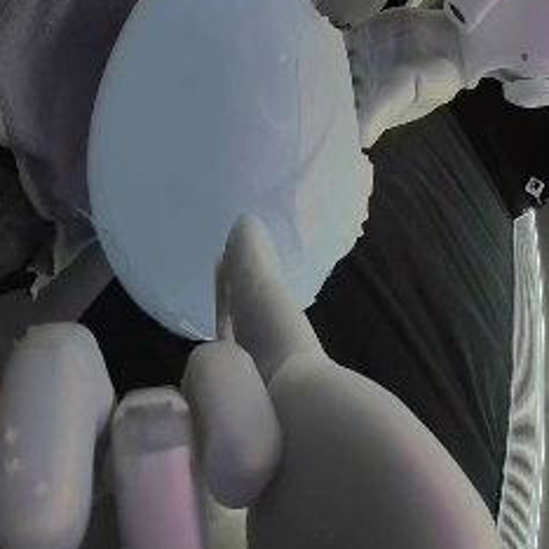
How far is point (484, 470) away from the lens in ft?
3.65

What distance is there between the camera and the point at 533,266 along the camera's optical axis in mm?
1740

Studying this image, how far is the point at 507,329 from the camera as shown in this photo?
1567 millimetres

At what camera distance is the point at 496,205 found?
2.02 metres

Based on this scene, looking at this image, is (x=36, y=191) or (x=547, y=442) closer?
(x=36, y=191)

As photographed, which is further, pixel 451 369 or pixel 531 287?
pixel 531 287

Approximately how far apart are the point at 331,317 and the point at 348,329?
68mm

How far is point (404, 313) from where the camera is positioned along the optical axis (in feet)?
3.76

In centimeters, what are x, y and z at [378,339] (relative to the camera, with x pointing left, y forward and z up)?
(-36.1, 104.2, -17.2)

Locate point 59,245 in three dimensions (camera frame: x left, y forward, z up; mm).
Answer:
(146, 192, 22)

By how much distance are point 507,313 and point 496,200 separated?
32.10 inches

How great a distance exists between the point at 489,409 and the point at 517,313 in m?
0.73

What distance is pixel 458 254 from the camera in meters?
1.49

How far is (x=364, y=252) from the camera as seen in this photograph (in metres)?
1.13

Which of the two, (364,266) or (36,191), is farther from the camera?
(364,266)

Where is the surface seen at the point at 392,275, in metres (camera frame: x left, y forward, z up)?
(-0.456, 1.174, 0.007)

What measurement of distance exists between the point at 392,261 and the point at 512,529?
45.31 inches

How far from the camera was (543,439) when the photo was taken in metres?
1.09

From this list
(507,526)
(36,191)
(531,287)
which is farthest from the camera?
(531,287)

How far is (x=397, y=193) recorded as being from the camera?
4.461ft

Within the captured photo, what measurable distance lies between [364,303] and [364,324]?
6.4cm

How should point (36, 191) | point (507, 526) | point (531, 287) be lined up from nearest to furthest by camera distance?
1. point (36, 191)
2. point (507, 526)
3. point (531, 287)

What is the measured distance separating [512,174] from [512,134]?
27.1cm
